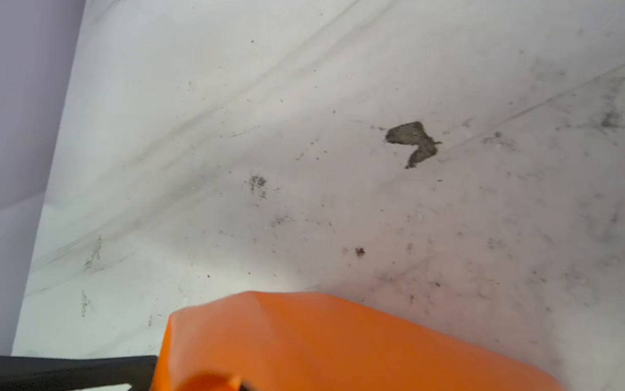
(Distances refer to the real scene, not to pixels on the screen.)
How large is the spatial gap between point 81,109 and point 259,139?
13.41 inches

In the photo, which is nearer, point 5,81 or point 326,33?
point 326,33

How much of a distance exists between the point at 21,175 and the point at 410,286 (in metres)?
0.57

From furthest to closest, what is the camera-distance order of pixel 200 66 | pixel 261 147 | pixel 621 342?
pixel 200 66 → pixel 261 147 → pixel 621 342

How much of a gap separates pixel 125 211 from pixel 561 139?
0.38m

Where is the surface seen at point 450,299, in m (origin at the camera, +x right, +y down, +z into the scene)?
(0.074, 0.053, 0.205)

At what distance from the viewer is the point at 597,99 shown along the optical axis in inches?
7.39

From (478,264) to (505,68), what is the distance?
102mm

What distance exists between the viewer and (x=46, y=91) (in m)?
0.49

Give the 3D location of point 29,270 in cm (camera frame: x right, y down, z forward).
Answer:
(-44.8, 11.1, 49.6)

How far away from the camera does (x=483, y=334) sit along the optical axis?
7.73 inches

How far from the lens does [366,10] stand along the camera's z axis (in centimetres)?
25.4

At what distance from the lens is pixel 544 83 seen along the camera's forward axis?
199 mm

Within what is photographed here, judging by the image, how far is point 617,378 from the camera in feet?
0.57

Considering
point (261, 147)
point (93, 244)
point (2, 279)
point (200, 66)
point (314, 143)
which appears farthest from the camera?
point (2, 279)

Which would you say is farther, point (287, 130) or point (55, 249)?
point (55, 249)

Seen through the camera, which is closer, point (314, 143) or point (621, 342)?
point (621, 342)

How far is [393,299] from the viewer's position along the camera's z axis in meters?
0.22

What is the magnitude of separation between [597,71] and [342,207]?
0.15 meters

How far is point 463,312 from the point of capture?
0.662 feet

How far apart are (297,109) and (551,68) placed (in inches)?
6.04

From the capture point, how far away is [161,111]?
357 mm

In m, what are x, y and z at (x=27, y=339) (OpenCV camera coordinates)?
(-0.398, 0.188, 0.439)
